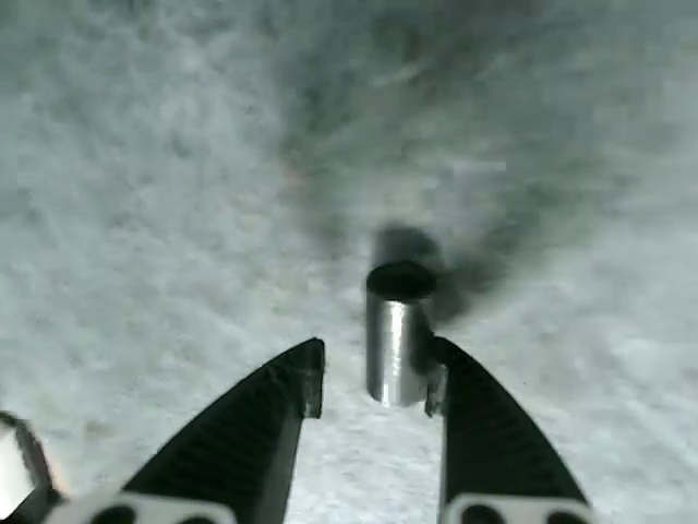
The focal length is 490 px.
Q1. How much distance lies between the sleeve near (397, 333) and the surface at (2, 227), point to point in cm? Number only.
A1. 14.0

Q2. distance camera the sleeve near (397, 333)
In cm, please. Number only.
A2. 11.9

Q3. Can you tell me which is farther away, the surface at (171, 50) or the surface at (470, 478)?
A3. surface at (171, 50)

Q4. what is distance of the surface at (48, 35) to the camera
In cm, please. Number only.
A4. 12.9

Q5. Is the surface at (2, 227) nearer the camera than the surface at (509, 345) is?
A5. No.

